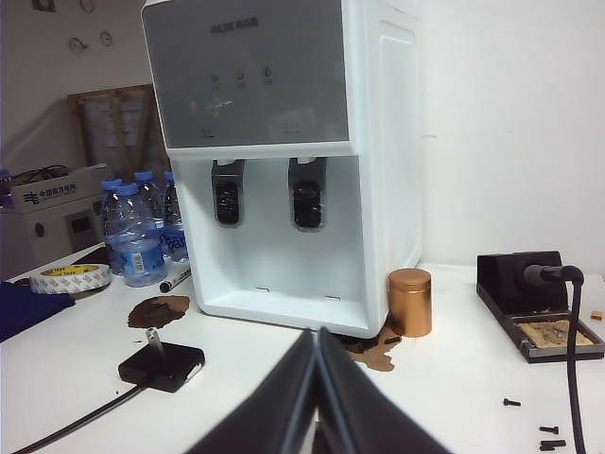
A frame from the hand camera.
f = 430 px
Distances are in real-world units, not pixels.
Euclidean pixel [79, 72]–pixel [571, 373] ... 2452 mm
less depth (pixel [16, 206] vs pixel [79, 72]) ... pixel [16, 206]
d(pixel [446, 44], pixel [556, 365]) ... 410 mm
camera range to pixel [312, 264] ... 535 mm
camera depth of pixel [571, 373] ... 337 mm
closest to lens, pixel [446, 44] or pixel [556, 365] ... pixel [556, 365]
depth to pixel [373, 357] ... 447 mm
